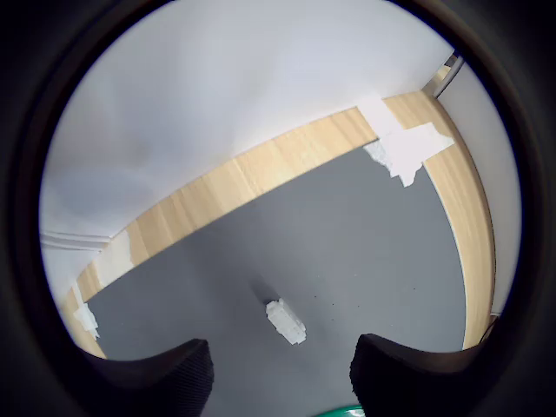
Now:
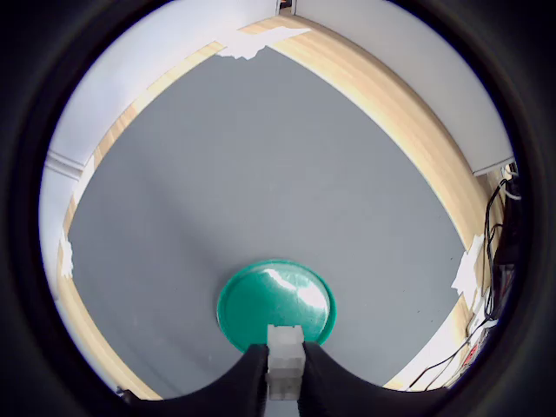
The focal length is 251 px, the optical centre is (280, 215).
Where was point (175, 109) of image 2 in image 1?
[300, 250]
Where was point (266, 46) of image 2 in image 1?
[422, 164]
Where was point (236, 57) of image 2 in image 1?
[390, 176]
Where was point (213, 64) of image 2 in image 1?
[360, 175]
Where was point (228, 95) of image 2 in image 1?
[376, 257]
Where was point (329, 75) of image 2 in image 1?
[459, 240]
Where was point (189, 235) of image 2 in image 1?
[295, 394]
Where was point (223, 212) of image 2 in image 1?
[335, 383]
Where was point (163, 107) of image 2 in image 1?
[278, 232]
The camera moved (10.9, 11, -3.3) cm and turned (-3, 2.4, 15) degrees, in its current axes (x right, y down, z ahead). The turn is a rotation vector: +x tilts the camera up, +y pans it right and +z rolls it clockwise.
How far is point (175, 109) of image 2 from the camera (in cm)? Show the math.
In image 1: (300, 250)
Lens distortion: too large to triangulate
Depth by eye ≈ 18.7 cm
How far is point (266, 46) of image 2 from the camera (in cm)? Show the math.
In image 1: (422, 164)
Lens distortion: too large to triangulate
Depth by eye ≈ 20.0 cm
